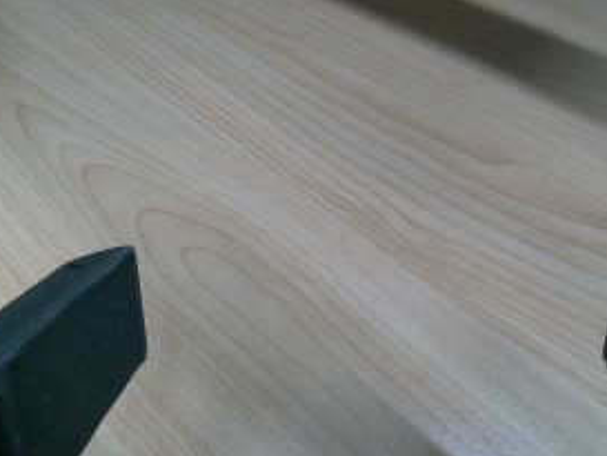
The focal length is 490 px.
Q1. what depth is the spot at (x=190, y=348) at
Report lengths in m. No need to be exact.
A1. About 0.16 meters from the camera.

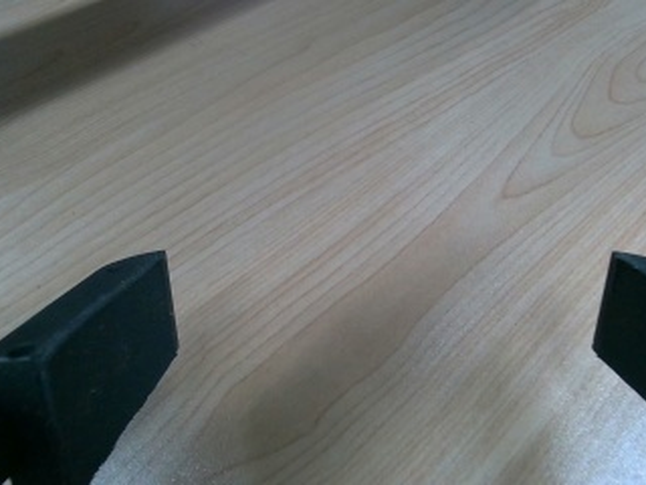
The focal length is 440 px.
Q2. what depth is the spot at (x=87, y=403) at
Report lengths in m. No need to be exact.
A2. About 0.07 meters from the camera.

